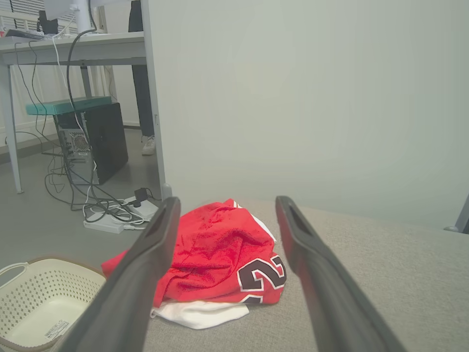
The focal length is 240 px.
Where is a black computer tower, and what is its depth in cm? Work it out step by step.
Location: (100, 121)
Opposite edges: (86, 110), (101, 184)
Apparent span = sqrt((101 - 86)^2 + (184 - 110)^2) = 76 px
True span: about 48.8 cm
Depth = focal length * true span / apparent span = 240 * 48.8 / 76 = 154.1 cm
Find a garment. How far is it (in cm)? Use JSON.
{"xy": [226, 269], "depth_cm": 29.9}
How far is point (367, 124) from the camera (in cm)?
66.5
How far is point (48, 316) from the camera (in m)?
0.764
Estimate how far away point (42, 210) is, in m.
1.353
